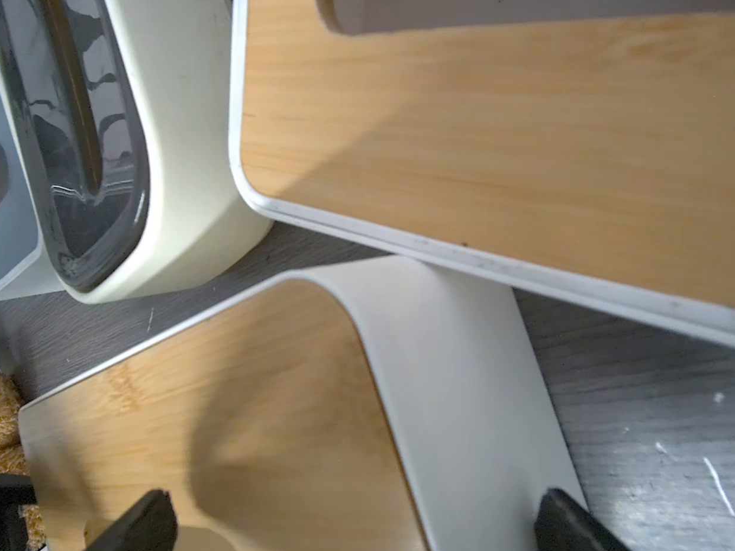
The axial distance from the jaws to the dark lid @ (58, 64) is 129 mm.
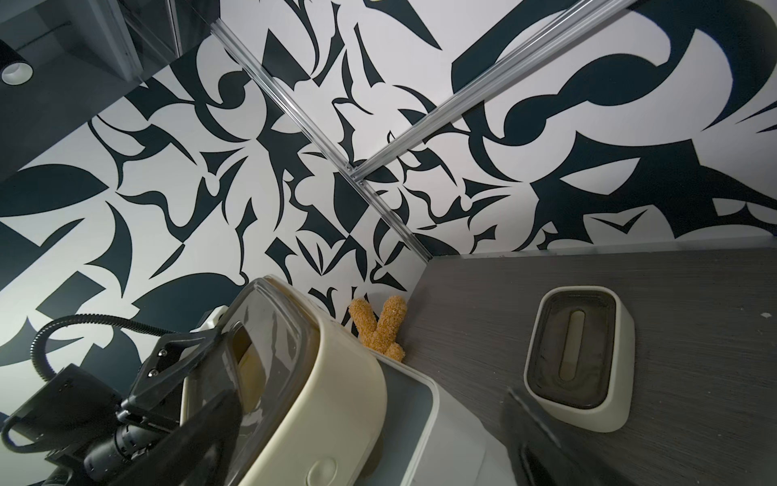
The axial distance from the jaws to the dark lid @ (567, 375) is 224 mm.
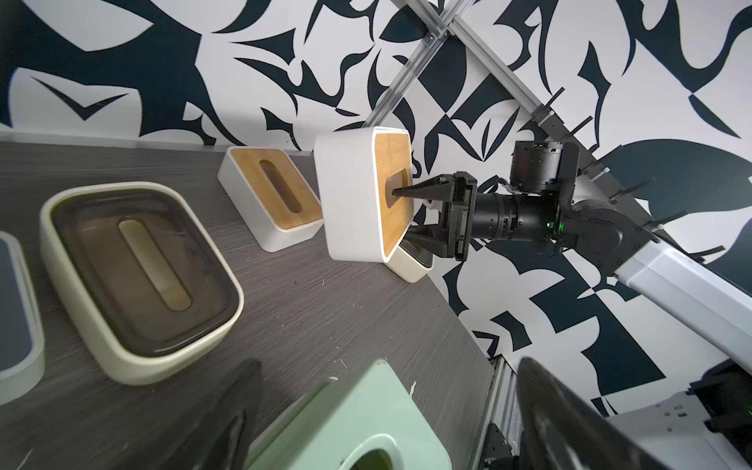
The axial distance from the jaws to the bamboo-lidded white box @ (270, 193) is 370 mm.
